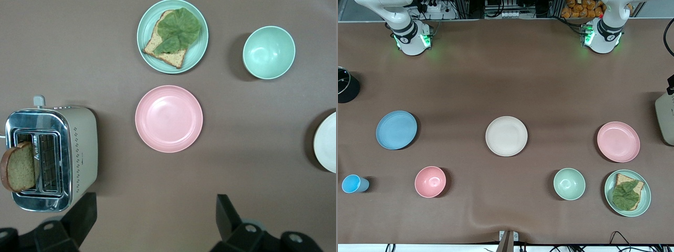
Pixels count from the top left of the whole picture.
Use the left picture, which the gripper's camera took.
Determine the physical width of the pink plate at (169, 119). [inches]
7.9
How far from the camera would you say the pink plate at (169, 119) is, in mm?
619
